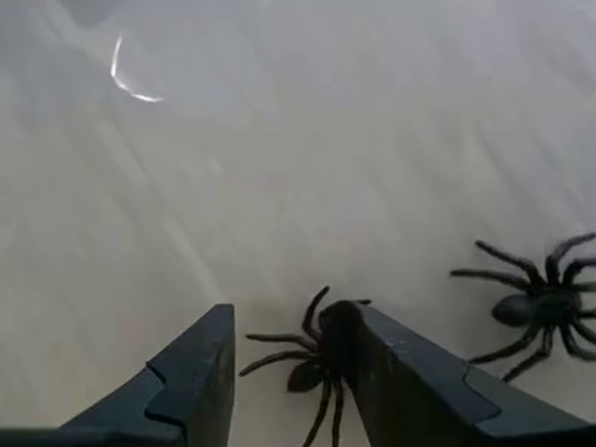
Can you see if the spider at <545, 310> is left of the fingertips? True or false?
False
